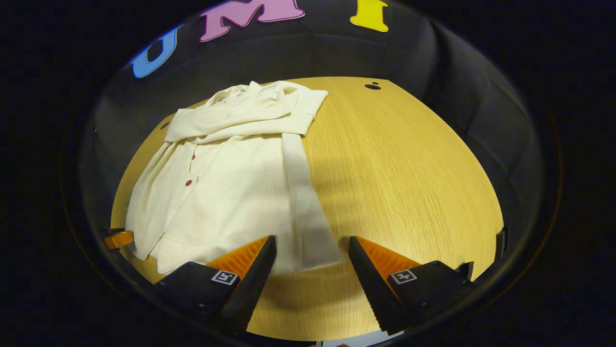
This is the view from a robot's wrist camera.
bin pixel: Not visible.
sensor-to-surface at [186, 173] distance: 0.223 m.
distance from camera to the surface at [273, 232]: 0.161 m.
